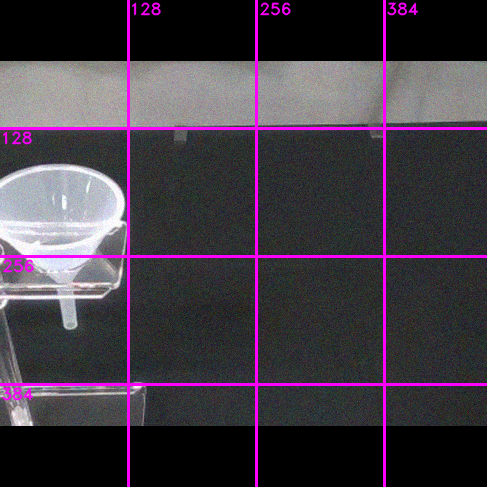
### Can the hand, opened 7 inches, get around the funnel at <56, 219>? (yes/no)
Yes.

